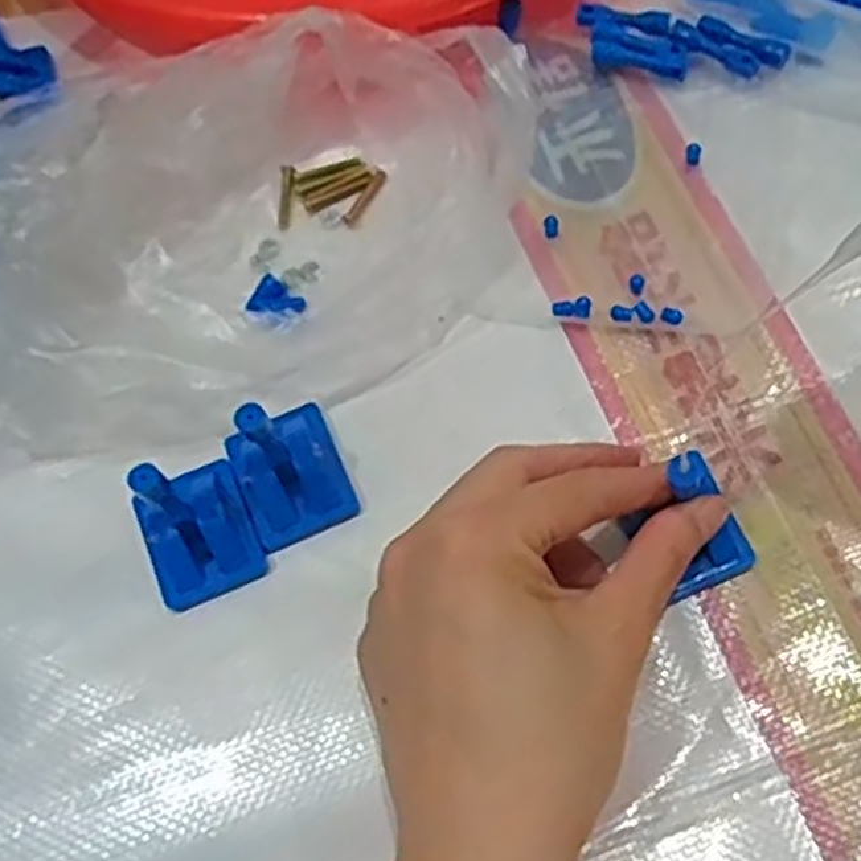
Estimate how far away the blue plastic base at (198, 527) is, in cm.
32.0
